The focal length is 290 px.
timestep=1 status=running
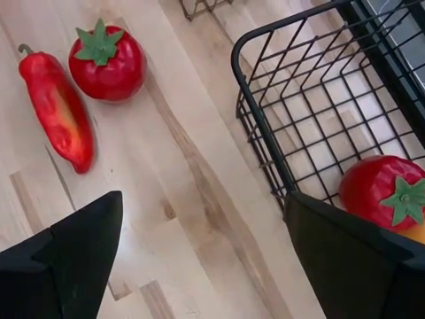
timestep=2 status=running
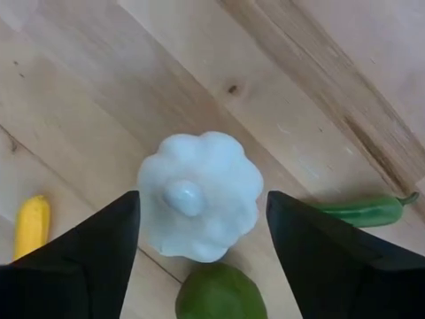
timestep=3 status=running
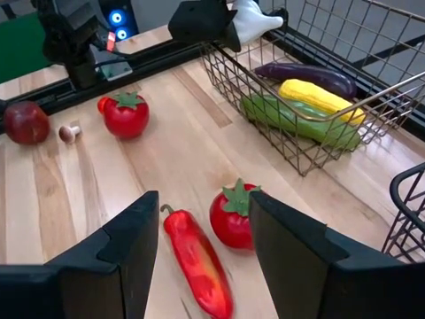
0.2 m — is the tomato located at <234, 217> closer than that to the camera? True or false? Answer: False.
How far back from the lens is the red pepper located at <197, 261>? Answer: 0.279 m.
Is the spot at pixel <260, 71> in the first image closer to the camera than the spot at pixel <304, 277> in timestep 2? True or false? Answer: False.
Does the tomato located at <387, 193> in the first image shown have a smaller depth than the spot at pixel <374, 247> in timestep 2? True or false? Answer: False.
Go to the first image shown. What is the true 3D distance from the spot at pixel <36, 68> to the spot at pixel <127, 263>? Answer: 0.203 m.
